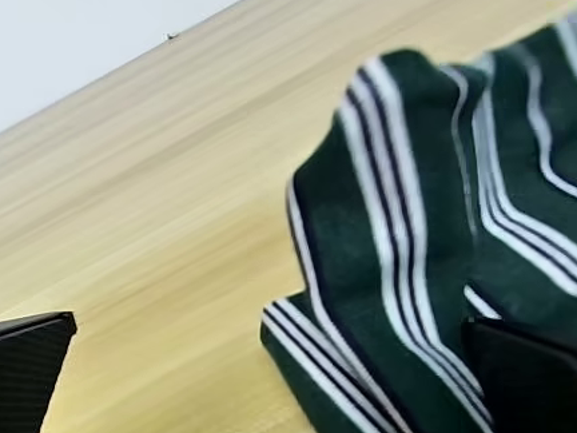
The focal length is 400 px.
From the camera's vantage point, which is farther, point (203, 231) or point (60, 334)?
point (203, 231)

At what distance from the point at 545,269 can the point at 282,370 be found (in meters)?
0.083

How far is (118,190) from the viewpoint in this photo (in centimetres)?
30.8

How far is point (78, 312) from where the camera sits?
0.641 feet

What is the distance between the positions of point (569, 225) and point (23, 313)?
0.253 m

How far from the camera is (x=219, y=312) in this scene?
0.163 meters

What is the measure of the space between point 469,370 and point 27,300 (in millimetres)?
233

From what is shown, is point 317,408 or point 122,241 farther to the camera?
point 122,241

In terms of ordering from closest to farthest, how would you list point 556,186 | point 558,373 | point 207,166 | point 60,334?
point 558,373 < point 60,334 < point 556,186 < point 207,166

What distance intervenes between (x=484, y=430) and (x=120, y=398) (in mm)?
122

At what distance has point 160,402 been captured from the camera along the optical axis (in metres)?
0.134

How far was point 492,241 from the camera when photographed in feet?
0.439

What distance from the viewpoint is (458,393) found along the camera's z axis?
100 mm

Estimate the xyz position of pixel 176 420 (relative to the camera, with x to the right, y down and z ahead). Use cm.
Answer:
(-3.8, 6.9, 12.6)

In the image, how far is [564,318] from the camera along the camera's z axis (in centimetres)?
9.5

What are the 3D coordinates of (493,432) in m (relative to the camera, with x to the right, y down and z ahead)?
(0.048, 0.050, 0.092)

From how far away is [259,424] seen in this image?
11.6cm

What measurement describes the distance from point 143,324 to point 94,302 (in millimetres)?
44

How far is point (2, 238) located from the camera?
314mm

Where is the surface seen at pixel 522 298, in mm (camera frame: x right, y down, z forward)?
(65, 23, 117)

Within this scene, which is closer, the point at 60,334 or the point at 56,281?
the point at 60,334

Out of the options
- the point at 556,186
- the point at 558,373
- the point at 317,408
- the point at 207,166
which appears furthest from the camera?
the point at 207,166

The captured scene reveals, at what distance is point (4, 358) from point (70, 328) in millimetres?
24
